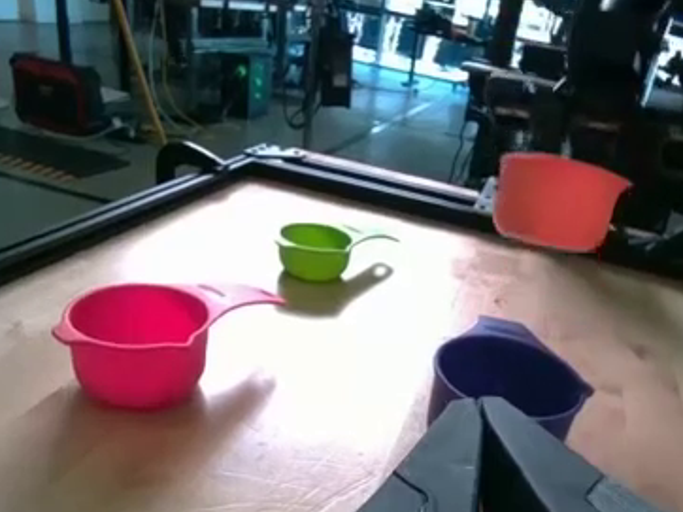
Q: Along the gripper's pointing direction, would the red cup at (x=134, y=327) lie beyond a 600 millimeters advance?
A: No
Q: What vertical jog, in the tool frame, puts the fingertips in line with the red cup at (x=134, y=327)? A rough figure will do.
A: Down 0.07 meters
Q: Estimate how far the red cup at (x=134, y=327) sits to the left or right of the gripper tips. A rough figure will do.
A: Left 0.18 meters
